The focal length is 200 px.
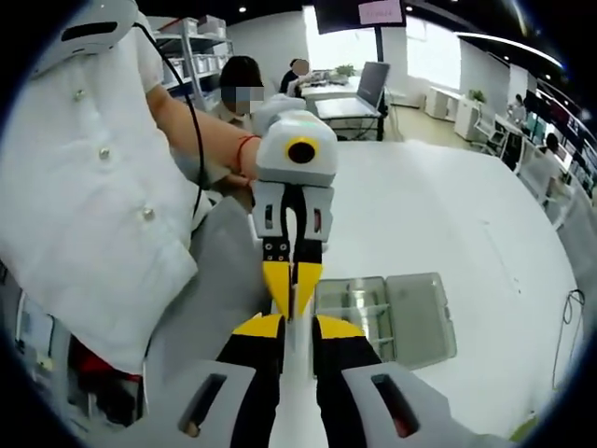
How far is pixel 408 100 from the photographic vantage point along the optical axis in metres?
3.415

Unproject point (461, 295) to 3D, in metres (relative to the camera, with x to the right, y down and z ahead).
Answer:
(0.323, 0.133, 0.280)

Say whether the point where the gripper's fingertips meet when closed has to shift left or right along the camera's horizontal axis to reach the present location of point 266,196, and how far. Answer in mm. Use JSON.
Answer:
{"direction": "left", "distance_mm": 35}

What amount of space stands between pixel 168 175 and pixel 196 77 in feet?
6.623

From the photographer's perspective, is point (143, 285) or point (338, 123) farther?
point (338, 123)

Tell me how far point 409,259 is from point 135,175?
0.471 meters

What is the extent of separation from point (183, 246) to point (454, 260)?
0.499 meters

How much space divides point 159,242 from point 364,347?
0.211 m

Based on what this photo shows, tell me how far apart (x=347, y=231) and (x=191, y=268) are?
32.5cm

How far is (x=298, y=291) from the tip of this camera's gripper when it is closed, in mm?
41

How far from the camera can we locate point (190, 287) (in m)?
0.246

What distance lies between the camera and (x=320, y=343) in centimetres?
8.0

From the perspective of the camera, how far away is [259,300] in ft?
1.133

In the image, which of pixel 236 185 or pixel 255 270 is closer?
pixel 255 270

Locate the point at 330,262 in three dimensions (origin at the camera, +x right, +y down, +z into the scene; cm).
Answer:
(6.2, 6.7, 38.4)

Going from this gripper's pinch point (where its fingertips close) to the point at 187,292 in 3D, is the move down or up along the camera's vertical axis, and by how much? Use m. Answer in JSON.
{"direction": "down", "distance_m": 0.028}

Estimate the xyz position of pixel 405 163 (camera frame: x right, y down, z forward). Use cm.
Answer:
(37.1, -22.8, 59.7)

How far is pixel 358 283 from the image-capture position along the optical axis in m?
0.309

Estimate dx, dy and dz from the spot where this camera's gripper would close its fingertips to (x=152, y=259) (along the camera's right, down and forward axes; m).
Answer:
(-0.160, -0.030, 0.041)

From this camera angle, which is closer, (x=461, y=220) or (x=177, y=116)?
(x=177, y=116)

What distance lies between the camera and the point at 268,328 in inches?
3.55

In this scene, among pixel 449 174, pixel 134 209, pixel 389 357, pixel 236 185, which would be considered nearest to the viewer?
pixel 134 209

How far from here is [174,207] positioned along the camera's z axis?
0.666ft

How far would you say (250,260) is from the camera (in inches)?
13.99

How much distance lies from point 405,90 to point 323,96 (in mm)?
3165

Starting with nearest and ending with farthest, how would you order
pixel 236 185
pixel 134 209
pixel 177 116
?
pixel 134 209 < pixel 177 116 < pixel 236 185

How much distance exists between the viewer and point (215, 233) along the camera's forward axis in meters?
0.305
